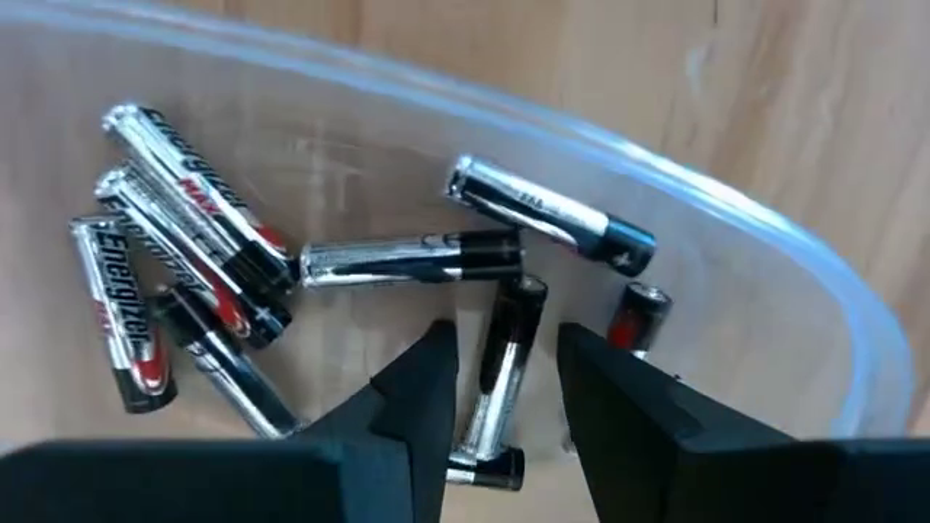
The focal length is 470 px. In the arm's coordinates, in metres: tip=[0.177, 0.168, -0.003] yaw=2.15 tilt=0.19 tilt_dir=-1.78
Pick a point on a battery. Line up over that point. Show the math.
Battery: at (140, 363)
Spot straight below the gripper: (512, 347)
Gap right in the picture ≈ -0.075 m
Gap up in the picture ≈ 0.002 m
Picture right, in the arm's axes = (cos(yaw), sin(yaw)) = (cos(2.15), sin(2.15)) = (-0.547, 0.837)
Picture up, in the arm's axes = (-sin(yaw), cos(yaw)) = (-0.837, -0.547)
Move = gap right × picture right + gap up × picture up = -0.075 × (-0.547, 0.837) + 0.002 × (-0.837, -0.547) = (0.039, -0.064) m
Target = tip + move = (0.177, 0.168) + (0.039, -0.064) = (0.216, 0.104) m
Length of the move = √(0.039² + (-0.064)²) = 0.075 m
Lined up to begin with (within 0.02 m)? 0.075 ≥ 0.02, so no
